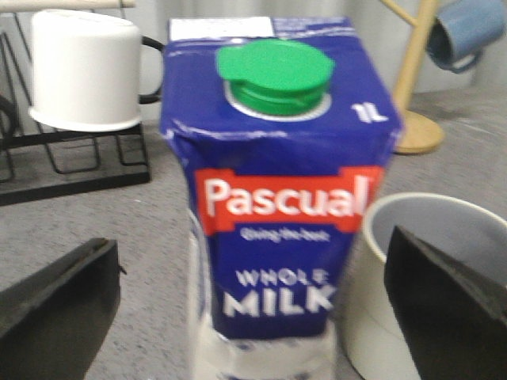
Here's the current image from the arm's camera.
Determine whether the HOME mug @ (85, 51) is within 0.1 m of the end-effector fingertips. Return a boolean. false
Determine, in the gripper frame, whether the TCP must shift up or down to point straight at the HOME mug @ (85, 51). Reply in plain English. The gripper should go up.
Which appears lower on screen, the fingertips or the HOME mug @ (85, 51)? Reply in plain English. In the camera image, the fingertips appear lower than the HOME mug @ (85, 51).
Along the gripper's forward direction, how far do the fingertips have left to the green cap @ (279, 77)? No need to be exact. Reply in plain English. The green cap @ (279, 77): 0.02 m.
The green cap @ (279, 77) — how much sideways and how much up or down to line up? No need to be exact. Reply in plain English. About 0.01 m right and 0.06 m up.
